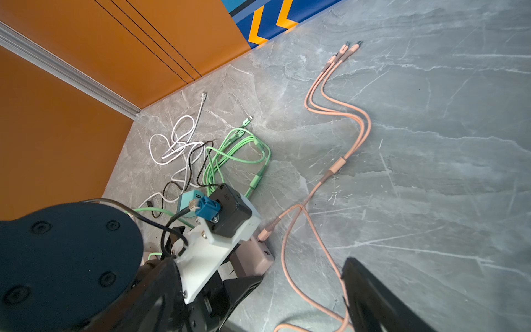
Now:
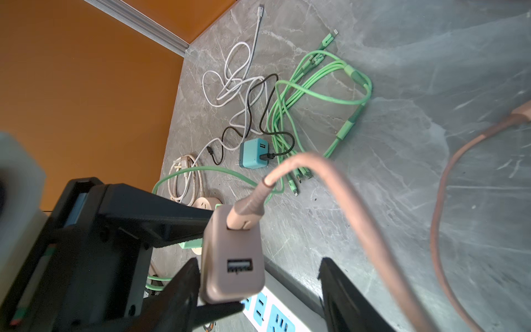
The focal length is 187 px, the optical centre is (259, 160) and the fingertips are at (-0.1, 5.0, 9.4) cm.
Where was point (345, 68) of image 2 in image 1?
[254, 141]
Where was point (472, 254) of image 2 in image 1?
[322, 255]
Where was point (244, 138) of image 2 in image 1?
[184, 190]
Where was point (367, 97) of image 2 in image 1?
[268, 159]
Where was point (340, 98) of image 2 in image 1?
[253, 160]
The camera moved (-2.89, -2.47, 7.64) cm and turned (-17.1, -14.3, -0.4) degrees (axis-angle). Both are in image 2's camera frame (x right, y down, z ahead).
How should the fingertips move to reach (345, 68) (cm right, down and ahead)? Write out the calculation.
In image 1: (254, 141)
Lens distortion: small
Without the rotation = (254, 141) rotated by (17.1, 14.3, 0.4) degrees = (304, 79)
Shift in x = 304 − 345 = -41 px
Pixels from centre = 304 − 259 = 45 px
Depth = (focal length × move right − pixels from centre × move ahead) ÷ shift = (187 × (-2.89) − 45 × 7.64) ÷ (-41) = (-540.43 − 343.8) ÷ (-41) = -884.23 ÷ (-41) = 21.6 cm
Right of the camera ≈ 10.0 cm
Down from the camera ≈ -9.9 cm
From the fingertips = (right, down, depth) − fingertips = (10.0, -9.9, 21.6) − (-0.1, 5.0, 9.4) = (10.1, -14.9, 12.2) cm
Between the fingers? no
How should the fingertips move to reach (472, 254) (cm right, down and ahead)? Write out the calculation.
In image 1: (322, 255)
Lens distortion: small
Without the rotation = (322, 255) rotated by (17.1, 14.3, 0.4) degrees = (369, 200)
Shift in x = 369 − 472 = -103 px
Pixels from centre = 369 − 259 = 110 px
Depth = (focal length × move right − pixels from centre × move ahead) ÷ shift = (187 × (-2.89) − 110 × 7.64) ÷ (-103) = (-540.43 − 840.4) ÷ (-103) = -1380.83 ÷ (-103) = 13.4 cm
Right of the camera ≈ 15.4 cm
Down from the camera ≈ 6.3 cm
From the fingertips = (right, down, depth) − fingertips = (15.4, 6.3, 13.4) − (-0.1, 5.0, 9.4) = (15.5, 1.3, 4.0) cm
Between the fingers? no
